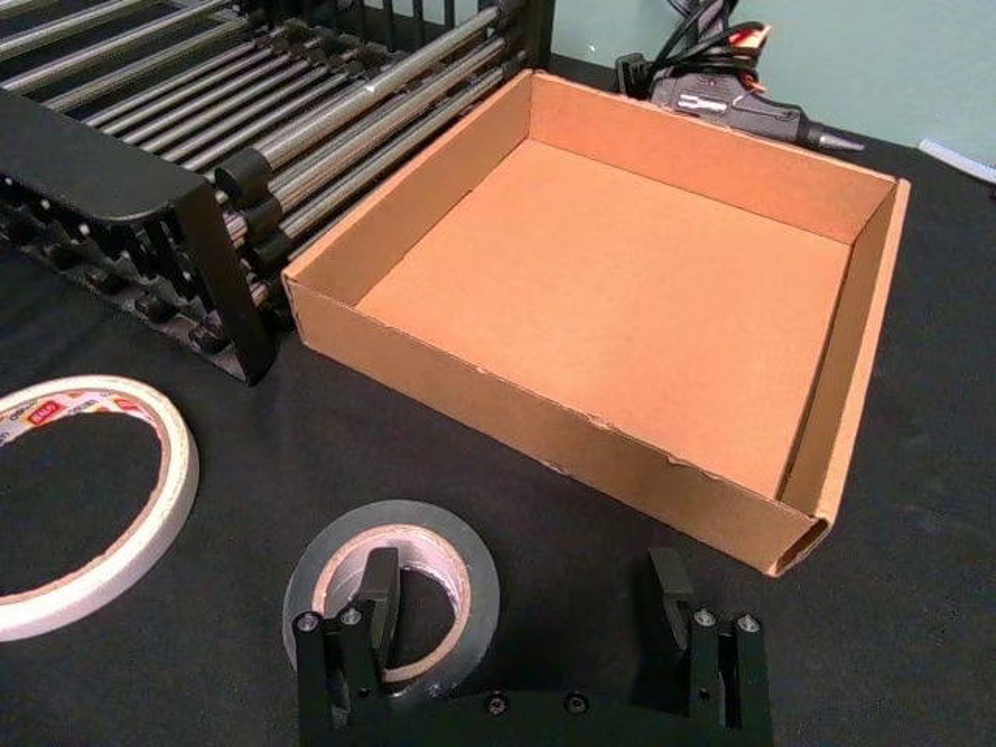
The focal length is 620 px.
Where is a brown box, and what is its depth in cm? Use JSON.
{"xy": [467, 374], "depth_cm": 20.8}
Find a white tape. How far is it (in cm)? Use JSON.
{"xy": [173, 466], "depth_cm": 20.5}
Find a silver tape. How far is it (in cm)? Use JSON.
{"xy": [467, 567], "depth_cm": 17.9}
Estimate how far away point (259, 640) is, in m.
0.183
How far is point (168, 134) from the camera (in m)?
0.334
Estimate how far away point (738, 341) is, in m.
0.266
